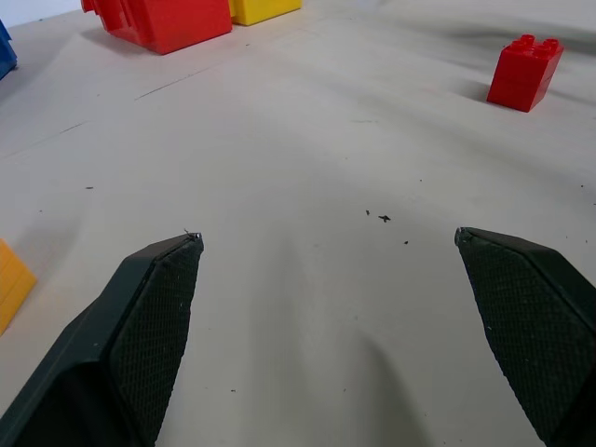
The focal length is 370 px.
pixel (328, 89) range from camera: 11.1 inches
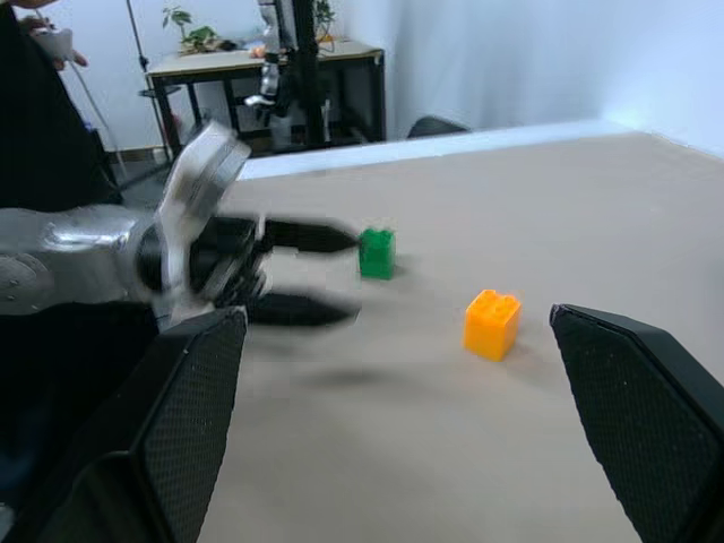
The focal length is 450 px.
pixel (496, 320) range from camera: 12.6 inches
